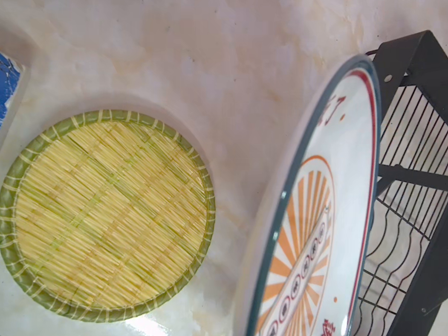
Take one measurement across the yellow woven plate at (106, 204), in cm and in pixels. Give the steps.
Physical size ≈ 17.6 cm
Edges: (80, 115), (130, 316)
Size in the image = √((130 - 80)² + (316 - 115)²) = 207 px
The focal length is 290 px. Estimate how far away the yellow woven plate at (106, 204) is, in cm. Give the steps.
Distance from the camera = focal length × physical size / size in the image = 290 × 17.6 / 207 = 24.7 cm
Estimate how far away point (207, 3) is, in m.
0.270
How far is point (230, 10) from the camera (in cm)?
28.0
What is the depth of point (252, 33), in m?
0.294
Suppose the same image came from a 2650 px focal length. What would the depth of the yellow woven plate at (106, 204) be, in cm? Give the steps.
Distance from the camera = focal length × physical size / size in the image = 2650 × 17.6 / 207 = 225.3 cm
